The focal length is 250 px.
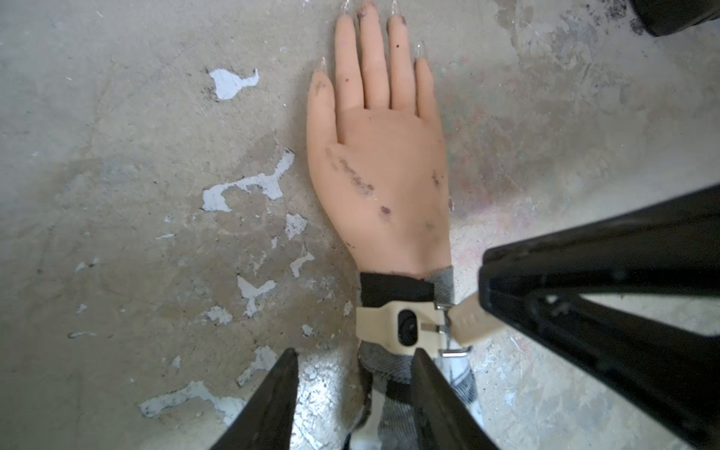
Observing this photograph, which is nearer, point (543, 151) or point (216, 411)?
point (216, 411)

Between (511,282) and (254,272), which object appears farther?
(254,272)

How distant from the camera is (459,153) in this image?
7.68 inches

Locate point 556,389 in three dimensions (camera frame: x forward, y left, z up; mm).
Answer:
(181, -144, -113)

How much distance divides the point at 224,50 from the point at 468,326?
0.212m

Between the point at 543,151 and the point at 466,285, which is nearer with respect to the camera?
the point at 466,285

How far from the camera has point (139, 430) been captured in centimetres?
12.8

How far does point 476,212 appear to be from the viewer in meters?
0.190

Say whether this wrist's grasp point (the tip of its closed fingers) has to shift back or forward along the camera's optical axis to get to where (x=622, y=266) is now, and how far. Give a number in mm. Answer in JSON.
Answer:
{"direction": "back", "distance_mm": 41}

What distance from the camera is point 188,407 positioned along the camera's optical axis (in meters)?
0.134

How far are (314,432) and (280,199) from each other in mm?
130

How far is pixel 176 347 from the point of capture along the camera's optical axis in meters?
0.137

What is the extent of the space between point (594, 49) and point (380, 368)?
34.2 centimetres

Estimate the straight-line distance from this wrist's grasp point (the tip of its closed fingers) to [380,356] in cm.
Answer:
2.8

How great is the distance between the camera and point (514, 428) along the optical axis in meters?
0.170

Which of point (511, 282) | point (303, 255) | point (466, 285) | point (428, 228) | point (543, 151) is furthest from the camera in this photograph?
point (543, 151)

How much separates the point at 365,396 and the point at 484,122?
208 mm

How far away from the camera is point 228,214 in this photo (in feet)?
0.503

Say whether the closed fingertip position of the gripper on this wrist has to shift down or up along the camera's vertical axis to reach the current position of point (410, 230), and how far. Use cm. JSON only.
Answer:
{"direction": "up", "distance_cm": 4.6}

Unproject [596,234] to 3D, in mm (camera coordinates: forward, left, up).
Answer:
(63, -60, -3)

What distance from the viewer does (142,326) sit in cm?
13.5

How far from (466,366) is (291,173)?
0.461 ft

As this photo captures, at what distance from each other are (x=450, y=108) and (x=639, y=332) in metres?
0.174

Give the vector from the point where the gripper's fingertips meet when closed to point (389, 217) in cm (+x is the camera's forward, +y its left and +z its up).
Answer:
(3.2, -1.6, 5.2)

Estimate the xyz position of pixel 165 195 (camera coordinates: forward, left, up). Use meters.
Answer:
(0.148, 0.112, 0.014)

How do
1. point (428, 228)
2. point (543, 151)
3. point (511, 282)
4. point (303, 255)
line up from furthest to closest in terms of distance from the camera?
point (543, 151) → point (303, 255) → point (428, 228) → point (511, 282)

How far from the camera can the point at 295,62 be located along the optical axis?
17.9cm
